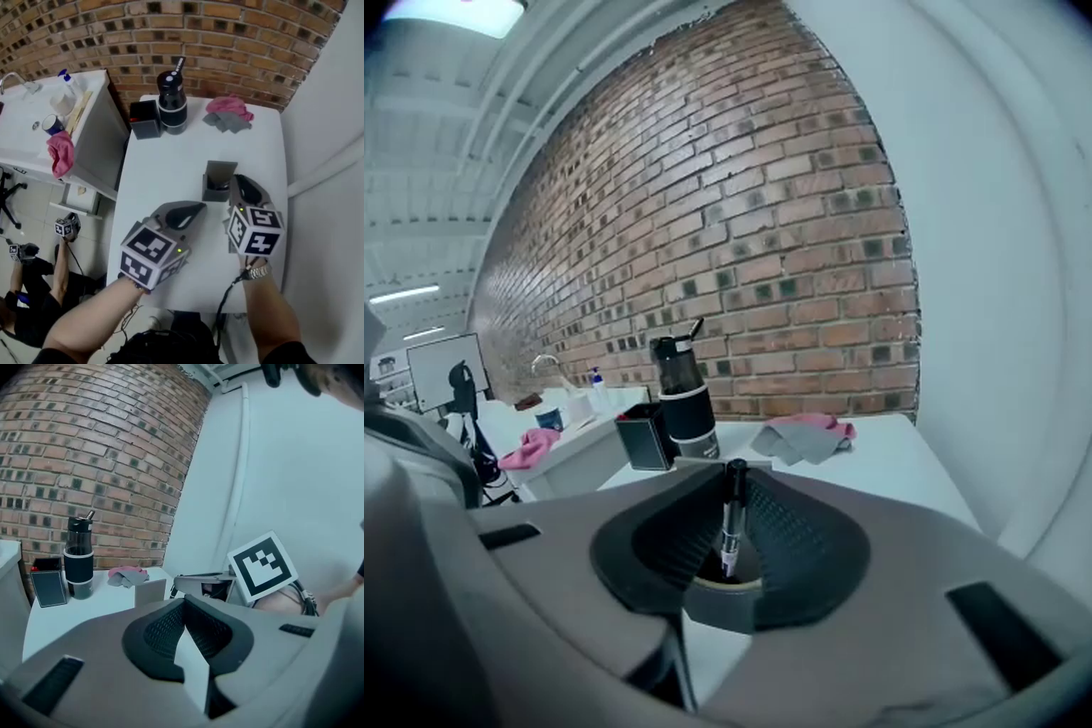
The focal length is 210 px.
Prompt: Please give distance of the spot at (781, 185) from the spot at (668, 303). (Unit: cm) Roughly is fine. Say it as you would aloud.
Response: forty-six centimetres

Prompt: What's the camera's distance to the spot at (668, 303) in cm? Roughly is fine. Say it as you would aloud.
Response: sixty-five centimetres

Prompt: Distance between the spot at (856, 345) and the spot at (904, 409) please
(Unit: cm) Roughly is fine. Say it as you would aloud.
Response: twenty-two centimetres

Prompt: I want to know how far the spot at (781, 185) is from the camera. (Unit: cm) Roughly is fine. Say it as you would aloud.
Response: forty-three centimetres

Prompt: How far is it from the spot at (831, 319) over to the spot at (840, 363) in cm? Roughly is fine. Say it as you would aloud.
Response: eleven centimetres

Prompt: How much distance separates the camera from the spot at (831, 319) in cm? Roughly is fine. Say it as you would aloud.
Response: forty-seven centimetres

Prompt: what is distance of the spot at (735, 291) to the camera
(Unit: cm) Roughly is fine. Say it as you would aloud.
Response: fifty-five centimetres

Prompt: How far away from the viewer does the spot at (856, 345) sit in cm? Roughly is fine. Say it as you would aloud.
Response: forty-six centimetres

